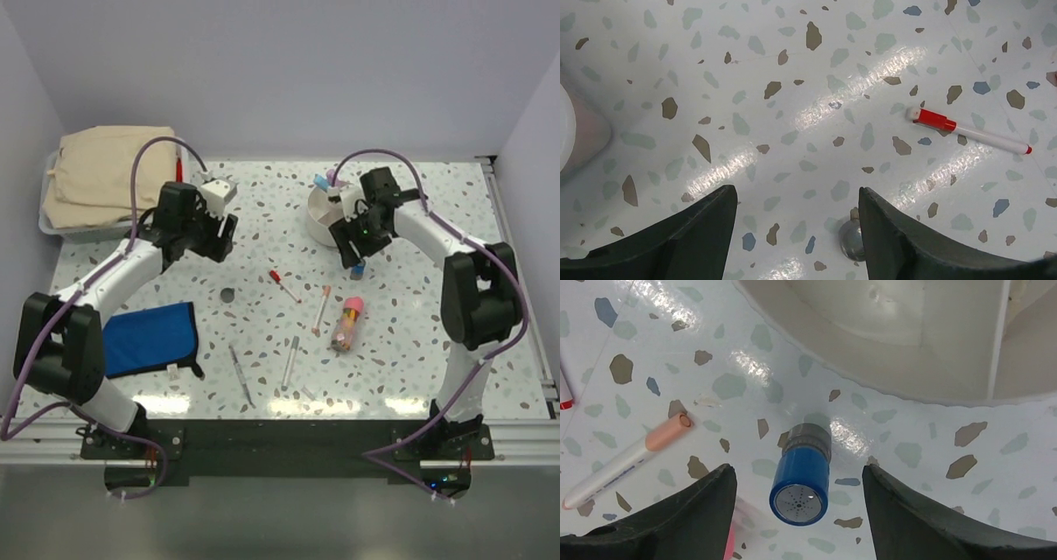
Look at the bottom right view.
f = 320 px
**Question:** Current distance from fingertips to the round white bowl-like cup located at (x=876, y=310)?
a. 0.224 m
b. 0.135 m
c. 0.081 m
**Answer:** c. 0.081 m

